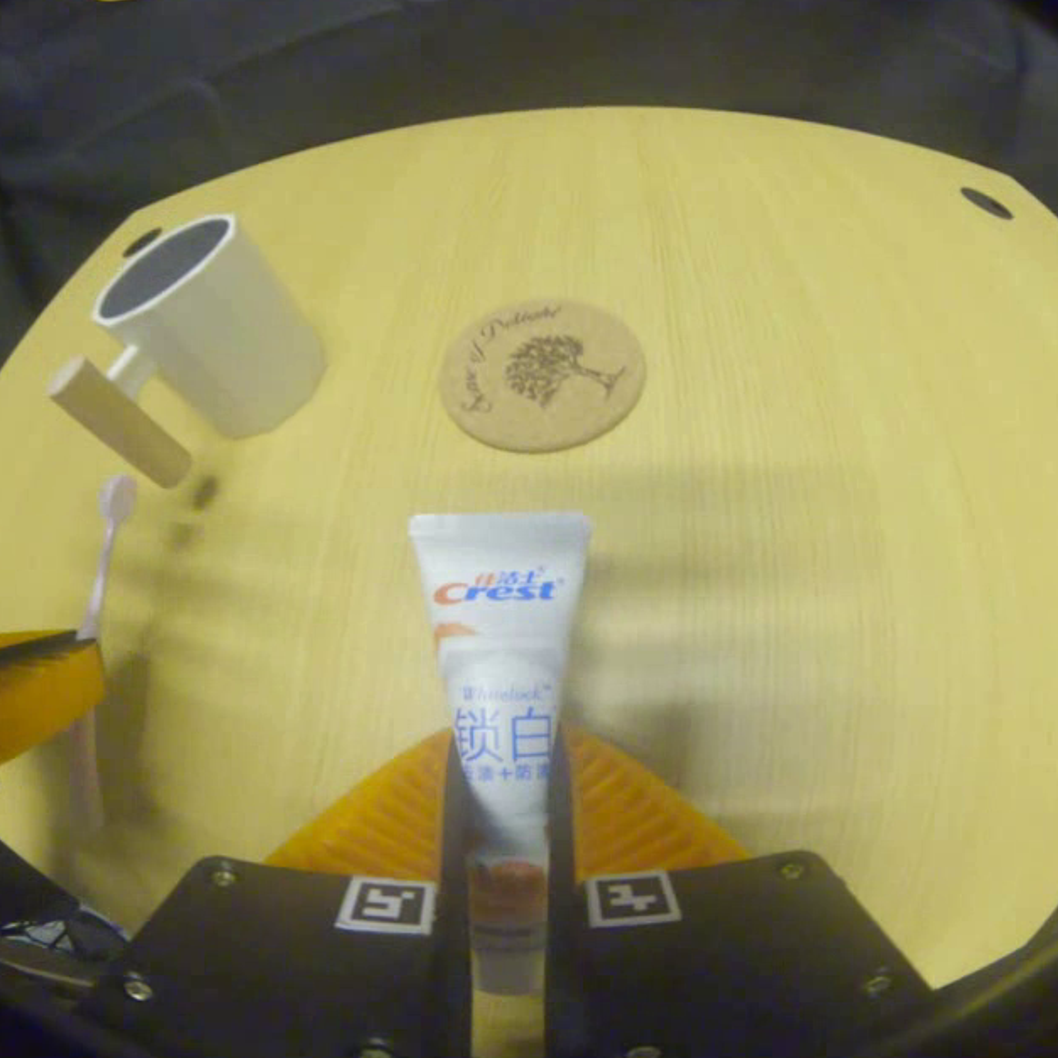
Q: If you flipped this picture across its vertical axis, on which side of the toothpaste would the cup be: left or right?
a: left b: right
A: b
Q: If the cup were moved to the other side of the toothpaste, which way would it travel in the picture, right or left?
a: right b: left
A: a
